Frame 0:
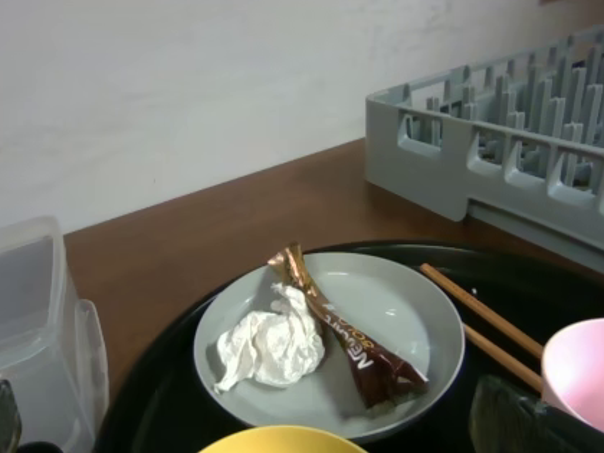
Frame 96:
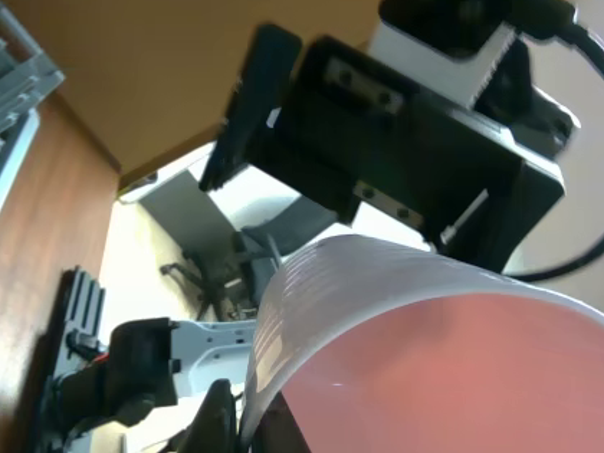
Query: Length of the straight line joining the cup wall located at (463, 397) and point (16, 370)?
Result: 483 mm
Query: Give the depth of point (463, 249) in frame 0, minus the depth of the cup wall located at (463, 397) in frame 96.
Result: 265 mm
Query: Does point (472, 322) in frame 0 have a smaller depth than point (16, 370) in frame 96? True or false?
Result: True
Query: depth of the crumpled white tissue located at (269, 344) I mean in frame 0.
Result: 321 mm
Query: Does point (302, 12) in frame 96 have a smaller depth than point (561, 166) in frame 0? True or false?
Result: False
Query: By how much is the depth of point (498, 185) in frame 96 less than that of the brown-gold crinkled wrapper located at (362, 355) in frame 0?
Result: 85 mm
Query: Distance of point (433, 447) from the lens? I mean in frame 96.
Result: 146 mm
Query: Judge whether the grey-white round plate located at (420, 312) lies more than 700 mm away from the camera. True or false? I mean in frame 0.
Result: False
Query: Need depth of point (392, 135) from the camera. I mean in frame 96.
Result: 221 mm
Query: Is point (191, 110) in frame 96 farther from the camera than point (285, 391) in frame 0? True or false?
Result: True
